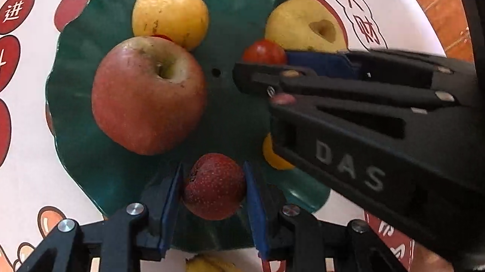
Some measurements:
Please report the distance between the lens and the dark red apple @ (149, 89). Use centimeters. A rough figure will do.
11 centimeters
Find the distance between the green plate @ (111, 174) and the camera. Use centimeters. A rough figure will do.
13 centimeters
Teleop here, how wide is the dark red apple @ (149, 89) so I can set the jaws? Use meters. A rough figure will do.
0.06 meters
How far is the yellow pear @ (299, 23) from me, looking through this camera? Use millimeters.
144 millimeters
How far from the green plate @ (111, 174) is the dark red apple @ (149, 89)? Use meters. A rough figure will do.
0.06 meters
